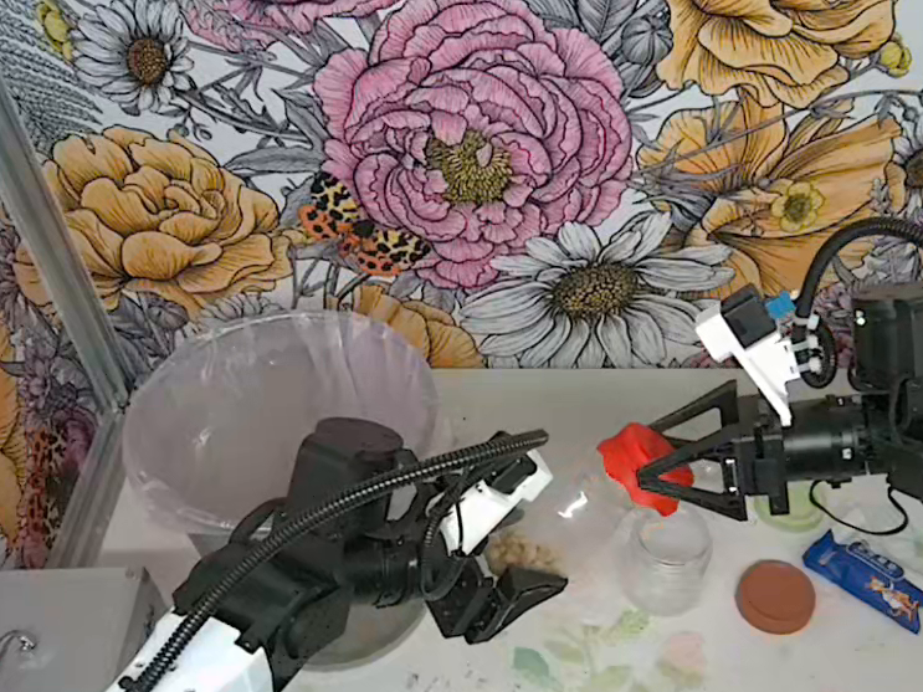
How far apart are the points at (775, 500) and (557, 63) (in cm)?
55.0
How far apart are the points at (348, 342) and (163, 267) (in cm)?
39.0
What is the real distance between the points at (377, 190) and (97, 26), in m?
0.311
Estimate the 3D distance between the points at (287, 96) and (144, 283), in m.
0.331
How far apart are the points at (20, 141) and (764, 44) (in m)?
0.776
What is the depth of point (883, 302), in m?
0.603
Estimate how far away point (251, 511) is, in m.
0.600
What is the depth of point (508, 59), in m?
0.951
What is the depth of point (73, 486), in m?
1.179
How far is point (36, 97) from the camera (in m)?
0.972
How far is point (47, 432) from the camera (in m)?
1.117
